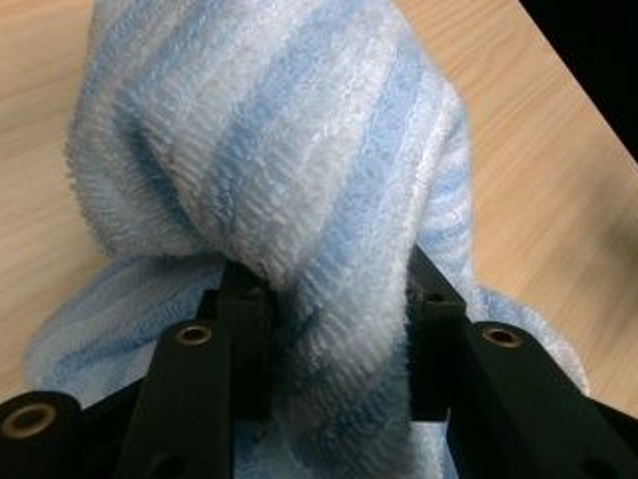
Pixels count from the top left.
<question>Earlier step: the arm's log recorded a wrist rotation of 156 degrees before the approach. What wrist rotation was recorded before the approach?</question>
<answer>The recorded wrist rotation was 156 degrees.</answer>
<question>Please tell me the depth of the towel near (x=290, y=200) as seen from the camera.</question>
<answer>7.6 centimetres</answer>
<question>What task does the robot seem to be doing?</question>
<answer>It seems to be gripping a soft cloth to pick it up or move it.</answer>
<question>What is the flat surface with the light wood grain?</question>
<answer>It looks like a wooden tabletop.</answer>
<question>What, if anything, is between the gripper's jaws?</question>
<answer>A blue and white striped cloth is between the jaws.</answer>
